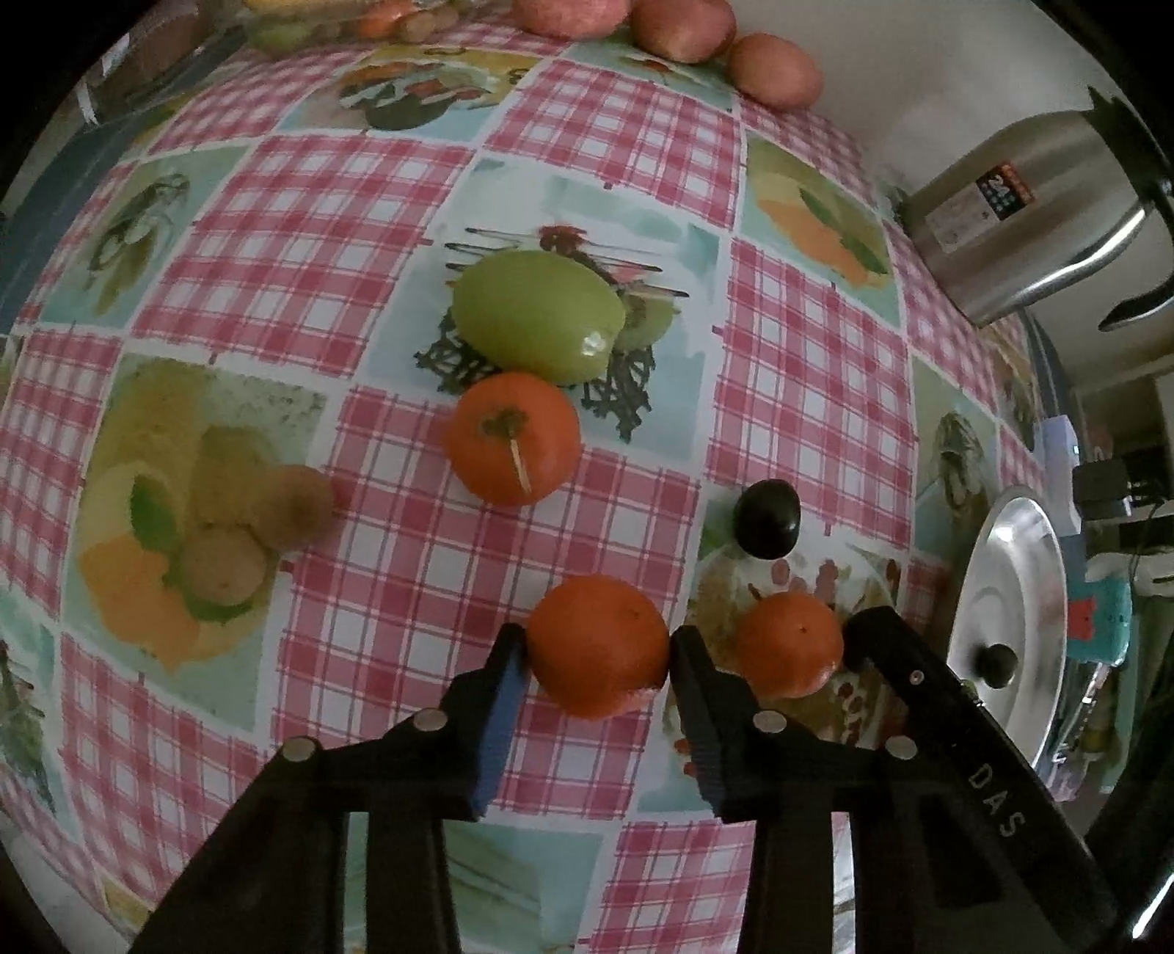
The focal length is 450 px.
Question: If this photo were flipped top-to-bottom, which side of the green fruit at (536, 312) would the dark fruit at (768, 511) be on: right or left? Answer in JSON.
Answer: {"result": "right"}

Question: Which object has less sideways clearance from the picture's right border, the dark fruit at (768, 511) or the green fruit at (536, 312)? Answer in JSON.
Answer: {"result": "the dark fruit"}

